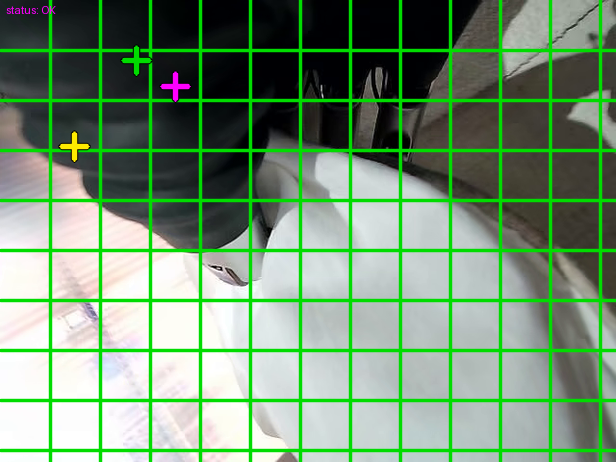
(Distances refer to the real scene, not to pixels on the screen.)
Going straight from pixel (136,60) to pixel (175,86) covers 0.014 meters.
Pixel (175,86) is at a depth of 0.105 meters.
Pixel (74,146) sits 0.117 meters from the camera.
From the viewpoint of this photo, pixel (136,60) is 0.094 meters away.
